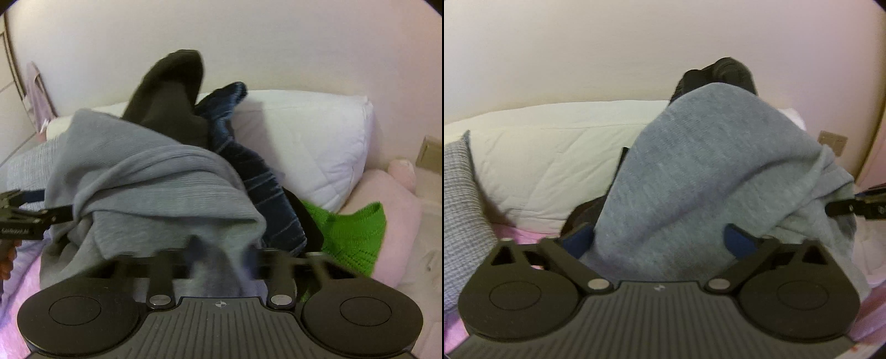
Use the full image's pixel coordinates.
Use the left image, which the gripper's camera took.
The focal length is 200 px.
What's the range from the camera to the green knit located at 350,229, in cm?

It's about 26.9 centimeters away.

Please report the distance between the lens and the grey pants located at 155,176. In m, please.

That's 0.160 meters.

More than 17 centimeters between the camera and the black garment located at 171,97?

yep

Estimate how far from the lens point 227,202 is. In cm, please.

Maybe 14.8 centimeters.

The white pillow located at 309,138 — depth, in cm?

Around 30.0 centimeters.

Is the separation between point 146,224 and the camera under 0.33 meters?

yep

